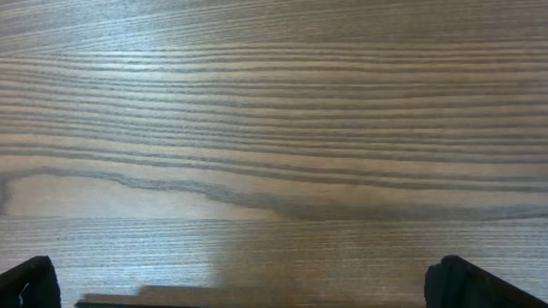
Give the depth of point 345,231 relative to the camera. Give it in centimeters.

Approximately 33.9 cm

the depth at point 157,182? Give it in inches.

Approximately 13.6 in

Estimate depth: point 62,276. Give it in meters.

Approximately 0.366 m

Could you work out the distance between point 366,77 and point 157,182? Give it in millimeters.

Approximately 202 mm

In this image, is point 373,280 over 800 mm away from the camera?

Nope

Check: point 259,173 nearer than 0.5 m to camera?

Yep

